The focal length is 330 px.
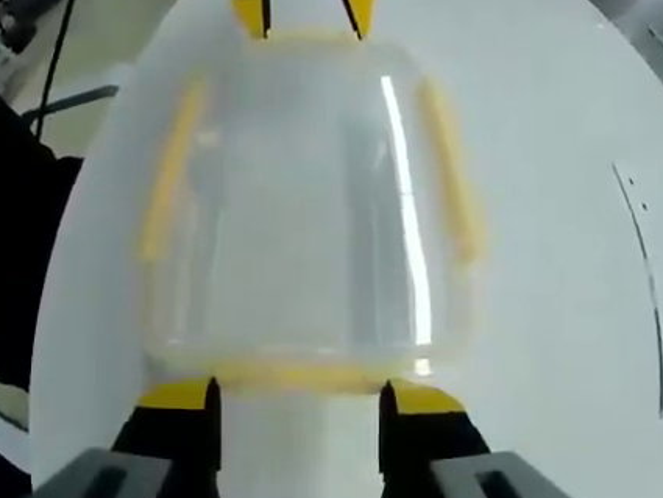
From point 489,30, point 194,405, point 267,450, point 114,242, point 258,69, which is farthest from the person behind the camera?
point 489,30

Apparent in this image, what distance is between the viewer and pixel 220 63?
0.938 ft

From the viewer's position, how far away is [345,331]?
195mm

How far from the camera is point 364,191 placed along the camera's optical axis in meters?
0.234

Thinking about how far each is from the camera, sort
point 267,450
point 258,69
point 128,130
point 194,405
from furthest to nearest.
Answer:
point 258,69, point 128,130, point 267,450, point 194,405

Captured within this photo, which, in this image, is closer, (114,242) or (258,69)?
(114,242)

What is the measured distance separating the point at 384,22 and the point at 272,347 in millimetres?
383

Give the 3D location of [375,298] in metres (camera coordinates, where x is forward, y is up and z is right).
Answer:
(0.204, -0.031, 0.028)

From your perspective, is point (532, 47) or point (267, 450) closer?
point (267, 450)

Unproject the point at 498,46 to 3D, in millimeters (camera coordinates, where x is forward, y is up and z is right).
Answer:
(343, 270, 235)

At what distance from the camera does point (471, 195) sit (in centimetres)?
24.0

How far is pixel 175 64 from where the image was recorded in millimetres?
286

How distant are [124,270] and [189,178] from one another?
8.6 centimetres

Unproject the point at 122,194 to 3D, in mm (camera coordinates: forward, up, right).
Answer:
(221, 43, -165)

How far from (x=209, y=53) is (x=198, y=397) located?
341mm

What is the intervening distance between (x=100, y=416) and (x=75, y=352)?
0.050 meters

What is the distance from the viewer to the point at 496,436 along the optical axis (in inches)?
6.79

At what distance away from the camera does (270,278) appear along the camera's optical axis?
205mm

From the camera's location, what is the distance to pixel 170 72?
280 millimetres

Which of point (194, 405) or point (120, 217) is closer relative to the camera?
point (194, 405)

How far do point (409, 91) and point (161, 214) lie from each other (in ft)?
0.802

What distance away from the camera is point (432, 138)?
0.260 metres

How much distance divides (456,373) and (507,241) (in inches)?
4.23
